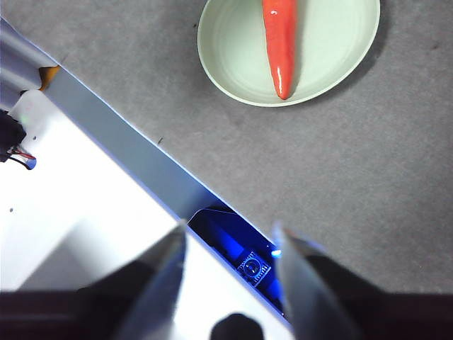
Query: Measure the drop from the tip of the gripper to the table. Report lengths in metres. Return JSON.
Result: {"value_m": 0.200}
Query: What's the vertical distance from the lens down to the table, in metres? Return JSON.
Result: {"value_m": 0.330}
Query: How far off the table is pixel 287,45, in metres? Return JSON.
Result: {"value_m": 0.017}
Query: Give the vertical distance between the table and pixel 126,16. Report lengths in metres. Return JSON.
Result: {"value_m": 0.000}
